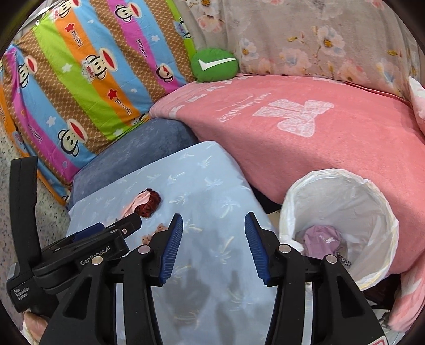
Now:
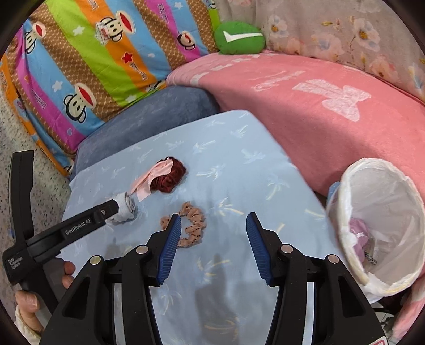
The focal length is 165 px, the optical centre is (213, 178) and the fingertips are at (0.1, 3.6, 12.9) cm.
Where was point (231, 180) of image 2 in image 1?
[194, 205]
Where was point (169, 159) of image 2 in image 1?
[147, 191]
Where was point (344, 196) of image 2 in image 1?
[286, 210]
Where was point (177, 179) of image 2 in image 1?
[153, 206]
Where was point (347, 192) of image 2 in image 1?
[290, 206]
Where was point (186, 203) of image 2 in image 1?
[159, 225]
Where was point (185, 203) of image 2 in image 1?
[159, 225]
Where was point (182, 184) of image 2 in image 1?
[159, 210]
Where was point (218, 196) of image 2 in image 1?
[184, 218]
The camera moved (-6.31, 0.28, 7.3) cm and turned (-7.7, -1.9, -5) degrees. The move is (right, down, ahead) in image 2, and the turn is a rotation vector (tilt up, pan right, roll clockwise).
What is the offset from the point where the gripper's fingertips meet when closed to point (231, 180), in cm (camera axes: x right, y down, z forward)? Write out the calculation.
In image 1: (194, 205)
Lens distortion: small
With the camera's turn undone = (194, 205) rotated by (7.7, 1.9, 5) degrees = (198, 181)
Parallax in x = 198 - 231 = -33 px
Pixels from centre = 198 - 213 = -15 px
Depth = (focal length × move right - pixels from centre × move ahead) / parallax = (165 × (-6.31) - (-15) × 7.3) / (-33) = (-1041.15 - (-109.5)) / (-33) = -931.65 / (-33) = 28.2 cm
Right of the camera = (x - centre x) × depth / focal length = (231 - 213) × 28.2 / 165 = 3.1 cm
Down from the camera = (y - centre y) × depth / focal length = (180 - 178) × 28.2 / 165 = 0.3 cm
From the fingertips = (right, down, depth) - fingertips = (3.1, 0.3, 28.2) - (0.1, 3.6, 12.9) = (3.0, -3.3, 15.3) cm
Between the fingers? no
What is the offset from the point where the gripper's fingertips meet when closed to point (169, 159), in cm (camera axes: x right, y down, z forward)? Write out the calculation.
In image 1: (147, 191)
Lens distortion: too large to triangulate
Depth by eye ≈ 31.0 cm
Right of the camera ≈ -8.7 cm
Down from the camera ≈ -3.7 cm
From the fingertips = (right, down, depth) - fingertips = (-8.7, -3.7, 31.0) - (0.1, 3.6, 12.9) = (-8.8, -7.3, 18.1) cm
Between the fingers? no
